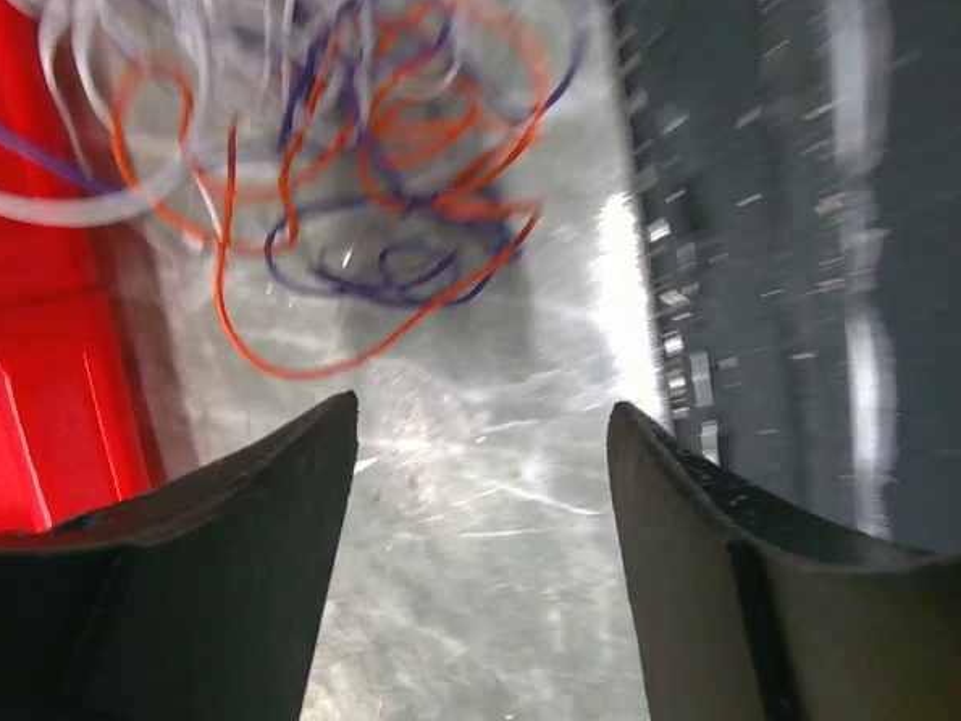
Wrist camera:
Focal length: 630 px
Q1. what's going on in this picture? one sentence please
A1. two dark gripper fingers reach over a shiny grey surface with a tangle of orange, purple and white strands, between something red on the left and something dark with slots or ridges on the right.

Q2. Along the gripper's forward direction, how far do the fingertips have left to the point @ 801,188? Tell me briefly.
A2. Around 8.0 centimeters forward.

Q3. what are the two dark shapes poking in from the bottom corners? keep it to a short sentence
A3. they're the fingers of the gripper.

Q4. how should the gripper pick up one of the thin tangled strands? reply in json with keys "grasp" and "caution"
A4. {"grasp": "pinch a loose part of one strand that sits away from the rest of the tangle", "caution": "lift slowly, since the strands overlap and others may get dragged along"}

